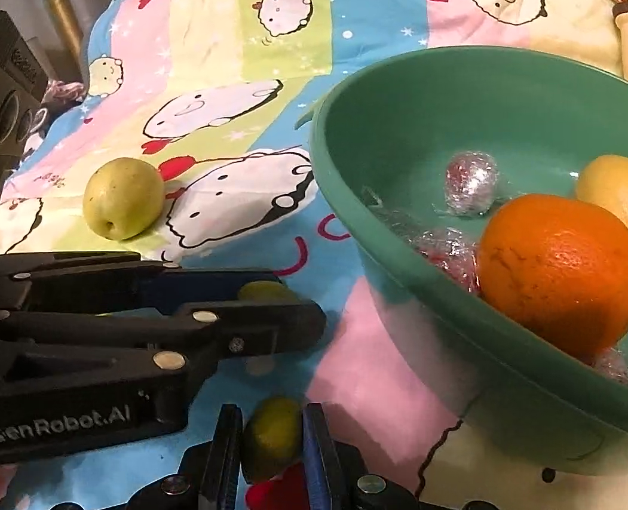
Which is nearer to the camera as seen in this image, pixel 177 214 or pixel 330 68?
pixel 177 214

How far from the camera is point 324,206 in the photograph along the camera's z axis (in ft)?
0.677

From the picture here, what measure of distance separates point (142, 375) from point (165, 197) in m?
0.214

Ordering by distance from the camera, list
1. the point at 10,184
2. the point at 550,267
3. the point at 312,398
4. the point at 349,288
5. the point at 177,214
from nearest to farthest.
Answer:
1. the point at 550,267
2. the point at 312,398
3. the point at 349,288
4. the point at 177,214
5. the point at 10,184

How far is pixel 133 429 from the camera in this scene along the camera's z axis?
6.5cm

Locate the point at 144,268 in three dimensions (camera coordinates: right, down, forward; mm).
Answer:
(-68, 4, 139)

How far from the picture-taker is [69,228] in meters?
0.260

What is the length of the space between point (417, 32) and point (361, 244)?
41.6cm

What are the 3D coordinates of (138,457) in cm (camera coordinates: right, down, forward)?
(-6.8, 7.7, 11.6)

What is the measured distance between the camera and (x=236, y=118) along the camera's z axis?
338 mm

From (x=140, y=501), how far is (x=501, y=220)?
0.129 metres

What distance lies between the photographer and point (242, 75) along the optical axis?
1.511 ft

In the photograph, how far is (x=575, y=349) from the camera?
0.293 feet

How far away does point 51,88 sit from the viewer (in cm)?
60.8

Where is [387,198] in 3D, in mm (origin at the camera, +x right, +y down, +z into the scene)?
(33, -26, 163)

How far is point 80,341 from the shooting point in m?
0.078

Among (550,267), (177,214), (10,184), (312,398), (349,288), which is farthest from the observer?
(10,184)

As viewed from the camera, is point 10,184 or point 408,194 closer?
point 408,194

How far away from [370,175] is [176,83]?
46.2cm

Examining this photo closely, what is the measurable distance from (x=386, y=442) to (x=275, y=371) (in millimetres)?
52

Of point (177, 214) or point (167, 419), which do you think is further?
point (177, 214)

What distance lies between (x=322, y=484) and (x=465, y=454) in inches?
2.17

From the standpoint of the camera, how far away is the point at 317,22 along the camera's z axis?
0.405 m
